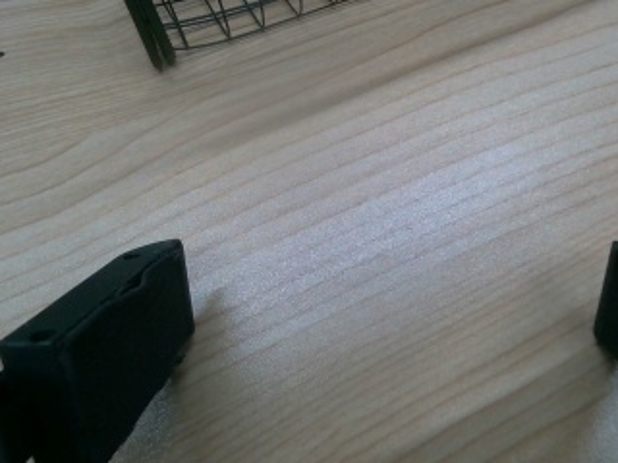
Between the surface at [537, 431] and the surface at [356, 249], what's the distance, in m? -> 0.056 m.
The surface at [505, 244] is less than 0.04 m from camera, true? -> Nope.
How far is the surface at [537, 431] from me, looking through this camera, in m? -> 0.083 m.
Please tell me the depth of the surface at [447, 352] as seen from the camera. I need it in m. -> 0.092 m.
What is the distance between the camera and the surface at [356, 249], in m? -> 0.105 m.
